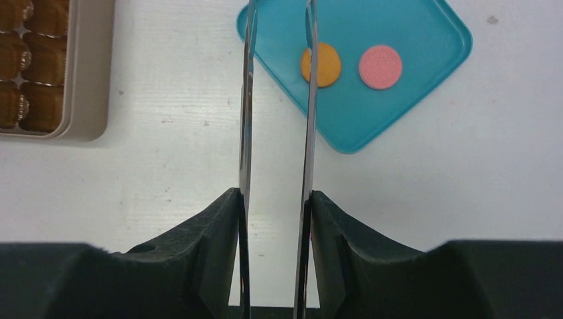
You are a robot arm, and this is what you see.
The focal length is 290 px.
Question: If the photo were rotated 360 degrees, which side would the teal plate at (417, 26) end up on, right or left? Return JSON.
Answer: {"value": "right"}

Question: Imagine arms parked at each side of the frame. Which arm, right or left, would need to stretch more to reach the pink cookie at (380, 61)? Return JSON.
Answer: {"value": "left"}

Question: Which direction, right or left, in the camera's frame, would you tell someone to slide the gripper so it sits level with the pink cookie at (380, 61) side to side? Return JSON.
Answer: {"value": "right"}

